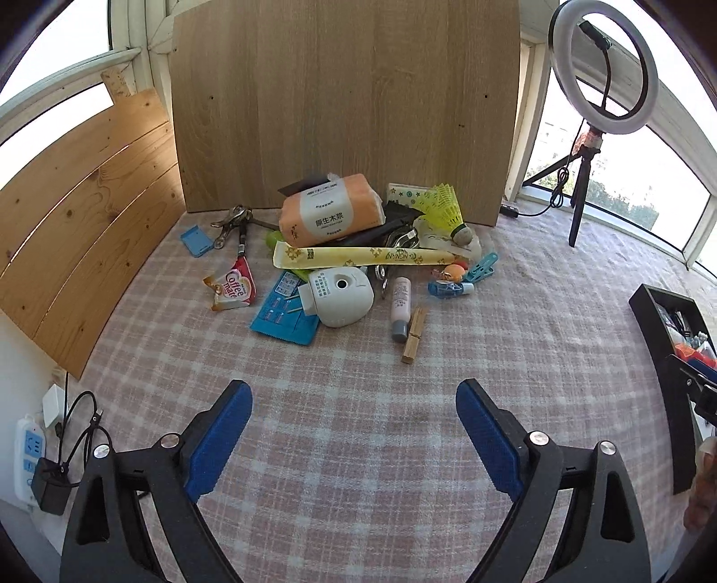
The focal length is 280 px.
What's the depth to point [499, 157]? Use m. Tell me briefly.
The distance from the camera to point [499, 157] is 0.337m.
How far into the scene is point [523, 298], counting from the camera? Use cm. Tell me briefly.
Along the camera's viewing axis, point [523, 298] is 31.7cm out.
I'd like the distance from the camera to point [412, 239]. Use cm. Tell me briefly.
Point [412, 239] lies at roughly 32.1cm from the camera.
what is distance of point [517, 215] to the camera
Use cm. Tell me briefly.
Point [517, 215] sits 44.3cm from the camera.
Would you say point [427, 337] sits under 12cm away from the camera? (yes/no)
no
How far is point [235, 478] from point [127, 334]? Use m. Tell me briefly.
Between point [235, 478] and point [127, 334], the distance is 0.245m.
